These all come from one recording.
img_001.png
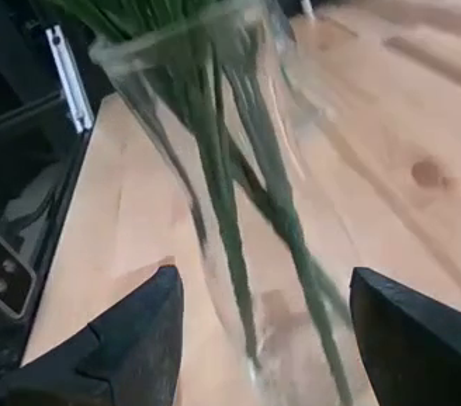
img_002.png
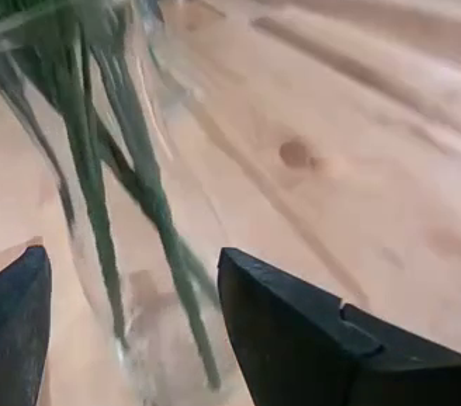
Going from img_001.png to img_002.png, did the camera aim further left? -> no
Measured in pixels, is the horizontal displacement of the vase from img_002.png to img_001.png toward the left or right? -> right
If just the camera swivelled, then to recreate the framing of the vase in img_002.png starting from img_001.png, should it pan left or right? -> right
